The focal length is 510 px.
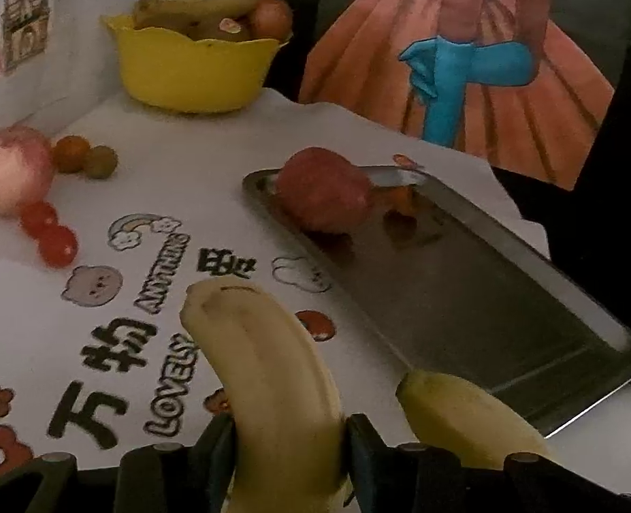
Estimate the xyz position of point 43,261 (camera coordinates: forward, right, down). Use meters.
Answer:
(0.281, -0.166, 0.001)

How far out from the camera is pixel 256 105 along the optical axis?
2.093 ft

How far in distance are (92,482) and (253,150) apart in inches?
17.45

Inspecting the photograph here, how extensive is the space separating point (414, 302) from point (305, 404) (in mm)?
209

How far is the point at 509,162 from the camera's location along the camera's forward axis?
0.97 meters

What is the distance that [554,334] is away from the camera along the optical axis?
334 millimetres

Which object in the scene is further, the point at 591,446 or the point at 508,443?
the point at 591,446

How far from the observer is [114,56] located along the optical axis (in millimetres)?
559

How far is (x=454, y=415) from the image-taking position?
6.74 inches

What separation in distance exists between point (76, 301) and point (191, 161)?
0.22 m

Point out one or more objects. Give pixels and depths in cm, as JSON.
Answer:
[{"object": "pink apple", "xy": [11, 168], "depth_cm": 28.8}, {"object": "yellow bowl", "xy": [194, 69], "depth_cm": 49.5}, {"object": "red fruit", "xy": [323, 189], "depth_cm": 35.8}]

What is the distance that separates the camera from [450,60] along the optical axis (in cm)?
87.2

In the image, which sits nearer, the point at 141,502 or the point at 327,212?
the point at 141,502

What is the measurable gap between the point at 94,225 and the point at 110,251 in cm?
3.6

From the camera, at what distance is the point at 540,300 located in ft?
1.22

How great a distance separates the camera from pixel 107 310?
0.854 ft

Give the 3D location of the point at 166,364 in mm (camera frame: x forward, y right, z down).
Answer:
(238, -73, 52)

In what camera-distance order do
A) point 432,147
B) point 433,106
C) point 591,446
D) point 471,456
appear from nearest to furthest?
point 471,456 < point 591,446 < point 432,147 < point 433,106
